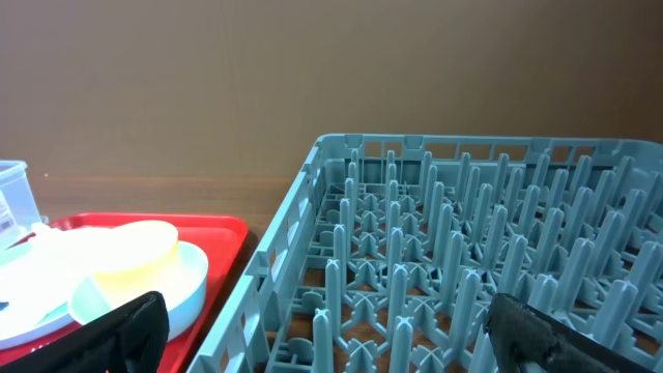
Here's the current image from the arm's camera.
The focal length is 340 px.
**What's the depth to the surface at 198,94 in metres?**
about 0.577 m

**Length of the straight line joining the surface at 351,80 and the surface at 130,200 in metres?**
about 0.425 m

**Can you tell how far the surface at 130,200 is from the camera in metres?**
about 0.569 m

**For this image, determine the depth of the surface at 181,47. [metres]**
about 0.545 m

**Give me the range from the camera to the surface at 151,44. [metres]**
about 0.546 m

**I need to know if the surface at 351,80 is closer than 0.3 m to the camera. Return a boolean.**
false

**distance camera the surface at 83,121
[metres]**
about 0.617 m

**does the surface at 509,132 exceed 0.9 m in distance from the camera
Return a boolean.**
false

